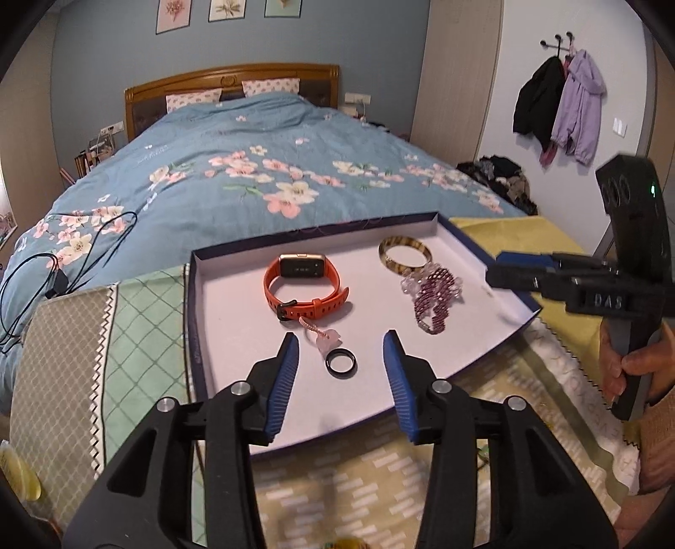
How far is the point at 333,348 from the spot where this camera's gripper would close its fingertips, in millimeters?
64

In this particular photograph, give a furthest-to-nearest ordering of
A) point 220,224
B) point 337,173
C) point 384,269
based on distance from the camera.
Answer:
point 337,173 → point 220,224 → point 384,269

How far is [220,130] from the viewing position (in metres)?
0.955

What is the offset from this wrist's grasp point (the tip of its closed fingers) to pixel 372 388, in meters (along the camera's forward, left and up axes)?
(0.039, -0.023, -0.047)

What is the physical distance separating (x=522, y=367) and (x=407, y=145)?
1158 millimetres

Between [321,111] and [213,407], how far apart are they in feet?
6.252

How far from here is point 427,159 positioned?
97.5 cm

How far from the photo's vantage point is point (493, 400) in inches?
6.41

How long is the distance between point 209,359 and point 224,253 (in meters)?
0.104

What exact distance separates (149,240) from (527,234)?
2.180 ft

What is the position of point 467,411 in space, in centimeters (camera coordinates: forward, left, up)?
(6.1, -3.7, -4.0)

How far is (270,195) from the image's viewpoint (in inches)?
18.96

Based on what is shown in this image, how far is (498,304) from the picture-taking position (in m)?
0.244

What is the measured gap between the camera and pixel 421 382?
0.079m

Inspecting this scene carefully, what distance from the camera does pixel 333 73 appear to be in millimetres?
1713

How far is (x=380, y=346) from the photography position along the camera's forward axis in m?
0.197

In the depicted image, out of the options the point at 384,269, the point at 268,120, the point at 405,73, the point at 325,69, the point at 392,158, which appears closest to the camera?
the point at 384,269

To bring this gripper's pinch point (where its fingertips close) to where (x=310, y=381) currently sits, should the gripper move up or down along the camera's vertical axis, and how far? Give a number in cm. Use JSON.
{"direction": "down", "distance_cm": 4.1}

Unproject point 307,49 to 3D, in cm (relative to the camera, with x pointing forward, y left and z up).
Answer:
(154.4, 26.8, 183.3)

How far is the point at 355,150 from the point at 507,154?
50.64 inches

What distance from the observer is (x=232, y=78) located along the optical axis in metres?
1.451

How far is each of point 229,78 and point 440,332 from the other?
2.174 metres

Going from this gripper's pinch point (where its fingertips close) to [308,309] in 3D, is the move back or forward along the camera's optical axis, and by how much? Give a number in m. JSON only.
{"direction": "forward", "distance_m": 0.068}

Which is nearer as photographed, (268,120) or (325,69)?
(268,120)

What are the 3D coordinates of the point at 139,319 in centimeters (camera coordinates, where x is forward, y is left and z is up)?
(18.2, 18.3, -4.4)

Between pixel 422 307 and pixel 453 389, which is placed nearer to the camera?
pixel 453 389

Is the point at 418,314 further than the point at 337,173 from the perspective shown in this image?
No
